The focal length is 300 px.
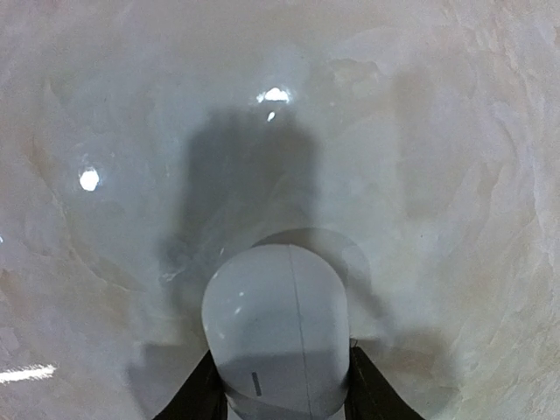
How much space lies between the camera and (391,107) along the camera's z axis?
81mm

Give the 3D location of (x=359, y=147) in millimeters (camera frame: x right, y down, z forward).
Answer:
(22, -18, 83)

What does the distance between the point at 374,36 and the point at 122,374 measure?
0.495ft

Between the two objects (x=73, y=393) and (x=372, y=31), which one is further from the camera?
(x=73, y=393)

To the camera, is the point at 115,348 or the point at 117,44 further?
the point at 115,348

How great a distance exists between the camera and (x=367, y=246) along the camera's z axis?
9.0cm

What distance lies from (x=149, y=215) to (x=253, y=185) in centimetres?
3.3

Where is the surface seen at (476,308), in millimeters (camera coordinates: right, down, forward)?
(80, 41, 100)

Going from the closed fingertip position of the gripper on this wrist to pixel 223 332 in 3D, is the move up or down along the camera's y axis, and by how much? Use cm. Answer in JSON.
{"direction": "up", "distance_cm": 2.0}

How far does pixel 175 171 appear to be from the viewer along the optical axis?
8.1 centimetres

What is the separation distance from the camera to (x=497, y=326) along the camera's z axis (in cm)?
10.3

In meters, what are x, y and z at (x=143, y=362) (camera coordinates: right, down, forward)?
(-0.052, 0.058, 0.095)

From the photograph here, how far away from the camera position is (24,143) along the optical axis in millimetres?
75

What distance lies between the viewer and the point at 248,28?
0.07 meters

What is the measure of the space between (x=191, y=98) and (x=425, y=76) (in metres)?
0.07

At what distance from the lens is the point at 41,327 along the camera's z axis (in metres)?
0.09

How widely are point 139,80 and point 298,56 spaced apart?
0.153 ft

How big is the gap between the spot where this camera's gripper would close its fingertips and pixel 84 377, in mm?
89

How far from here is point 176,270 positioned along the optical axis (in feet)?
0.29

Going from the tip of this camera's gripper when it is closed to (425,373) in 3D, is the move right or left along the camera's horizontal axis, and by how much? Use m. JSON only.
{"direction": "right", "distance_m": 0.061}

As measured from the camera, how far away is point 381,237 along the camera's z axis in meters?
0.09

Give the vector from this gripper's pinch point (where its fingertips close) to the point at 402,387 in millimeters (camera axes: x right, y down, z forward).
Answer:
(51, 24, 12)

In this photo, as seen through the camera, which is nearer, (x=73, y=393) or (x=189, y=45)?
(x=189, y=45)

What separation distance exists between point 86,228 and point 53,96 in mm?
45
